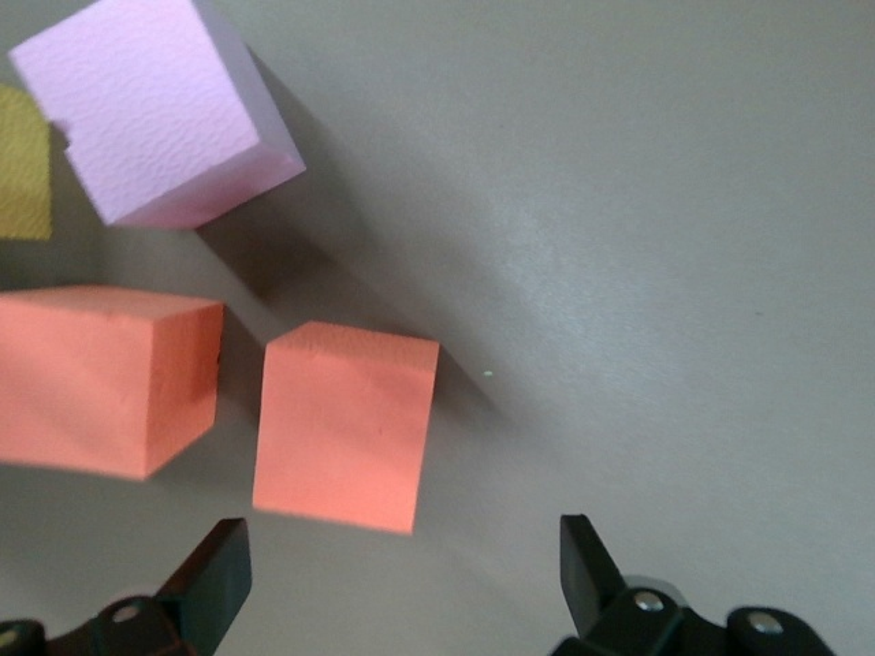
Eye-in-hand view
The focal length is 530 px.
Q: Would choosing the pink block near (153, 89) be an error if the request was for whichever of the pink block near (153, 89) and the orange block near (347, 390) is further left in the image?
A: No.
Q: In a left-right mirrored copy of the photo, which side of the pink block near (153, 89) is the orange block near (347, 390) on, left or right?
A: Left.
